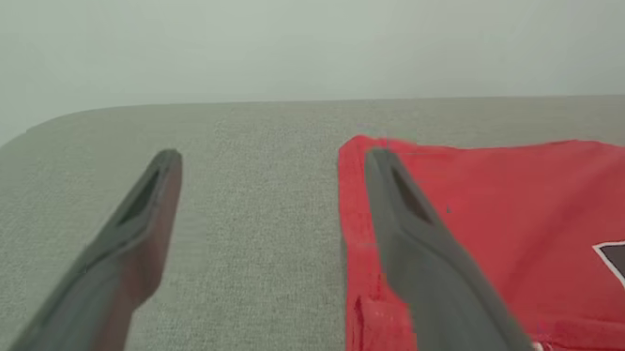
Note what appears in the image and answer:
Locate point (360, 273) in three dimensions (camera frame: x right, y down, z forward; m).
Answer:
(0.027, 0.056, 0.267)

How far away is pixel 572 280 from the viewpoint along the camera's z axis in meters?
0.263

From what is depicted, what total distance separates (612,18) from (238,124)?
1.726 ft

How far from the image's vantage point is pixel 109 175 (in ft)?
1.204

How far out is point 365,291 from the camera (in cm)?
25.6

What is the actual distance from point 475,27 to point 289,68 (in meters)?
0.257

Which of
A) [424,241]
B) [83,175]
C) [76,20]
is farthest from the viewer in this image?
[76,20]

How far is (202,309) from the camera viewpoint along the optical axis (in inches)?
9.91

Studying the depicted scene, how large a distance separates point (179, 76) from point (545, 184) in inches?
19.86

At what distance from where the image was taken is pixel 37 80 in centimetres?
65.3

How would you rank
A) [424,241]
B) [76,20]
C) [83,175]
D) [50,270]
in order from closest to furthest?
1. [424,241]
2. [50,270]
3. [83,175]
4. [76,20]

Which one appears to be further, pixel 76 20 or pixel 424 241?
pixel 76 20

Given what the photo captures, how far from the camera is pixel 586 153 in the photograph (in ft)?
1.202

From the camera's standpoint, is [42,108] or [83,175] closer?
[83,175]

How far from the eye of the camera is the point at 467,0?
60.6cm

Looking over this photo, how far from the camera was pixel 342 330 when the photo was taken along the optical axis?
0.793ft

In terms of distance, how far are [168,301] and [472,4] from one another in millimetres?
546

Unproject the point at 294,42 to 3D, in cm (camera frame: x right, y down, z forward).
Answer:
(-2.6, -18.7, 63.1)

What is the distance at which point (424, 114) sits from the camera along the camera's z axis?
44.0 cm

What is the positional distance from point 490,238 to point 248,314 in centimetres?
15.1

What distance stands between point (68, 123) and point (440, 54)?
48.8 cm

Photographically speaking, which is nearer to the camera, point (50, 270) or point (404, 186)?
point (404, 186)

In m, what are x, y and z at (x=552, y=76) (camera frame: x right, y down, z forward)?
(0.334, -0.140, 0.661)
